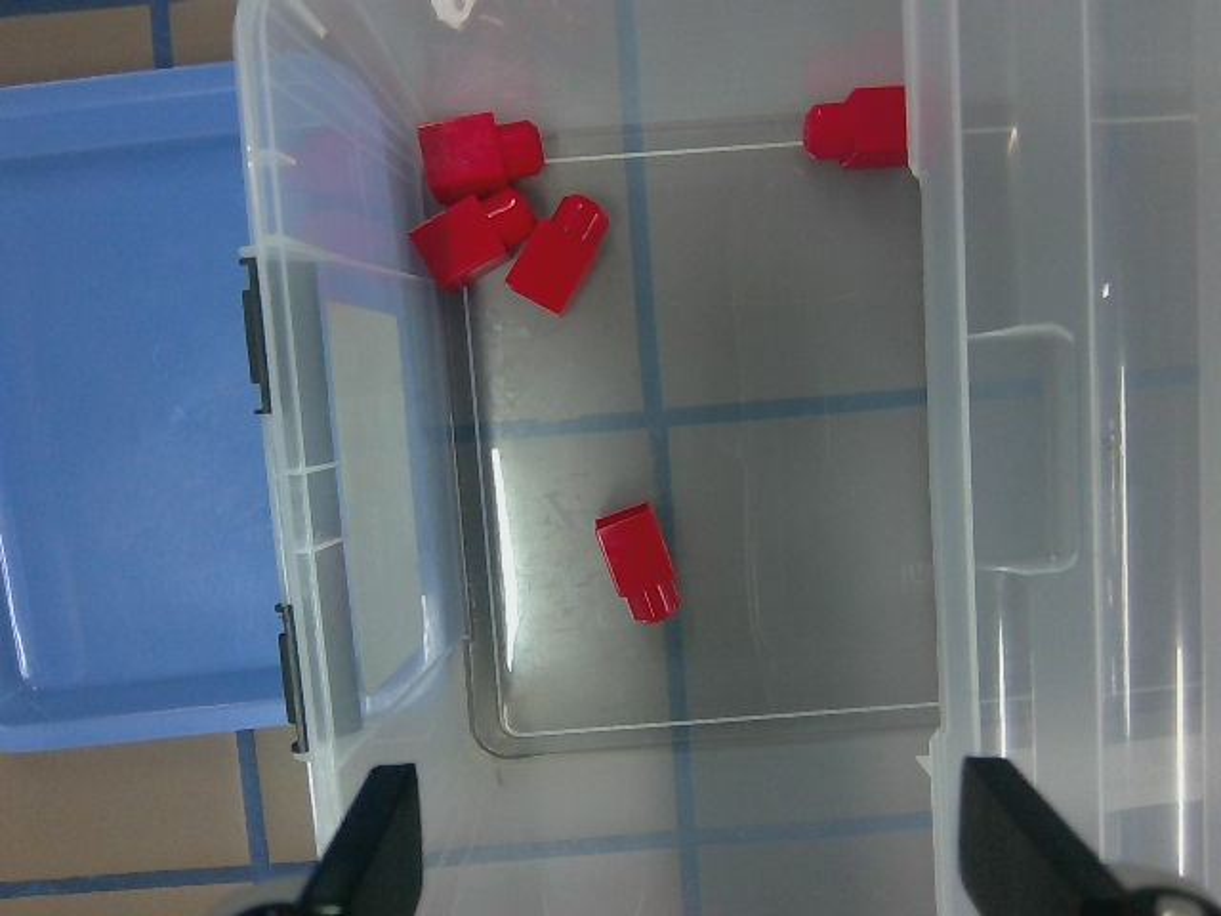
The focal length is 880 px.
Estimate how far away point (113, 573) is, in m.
0.47
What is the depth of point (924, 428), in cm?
46.9
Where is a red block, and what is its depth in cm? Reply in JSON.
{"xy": [634, 548], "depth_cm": 43.9}
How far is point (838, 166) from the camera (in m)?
0.45
